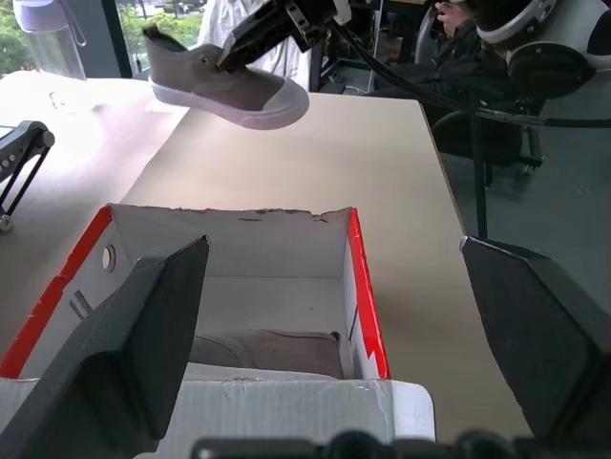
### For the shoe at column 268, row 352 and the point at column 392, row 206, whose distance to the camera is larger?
The point at column 392, row 206.

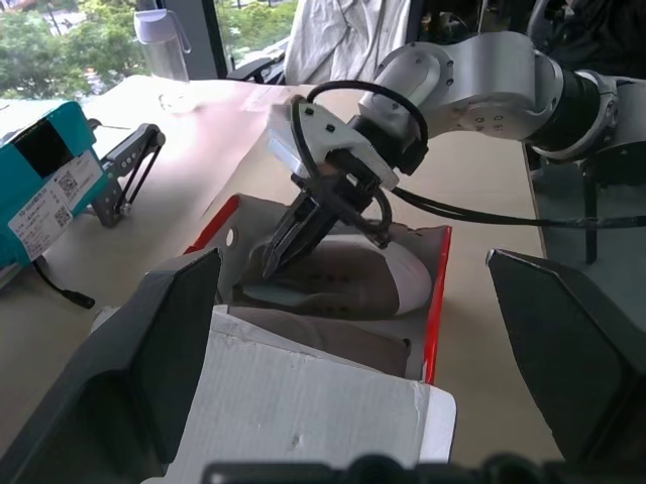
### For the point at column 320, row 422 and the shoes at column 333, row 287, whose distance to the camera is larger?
The shoes at column 333, row 287.

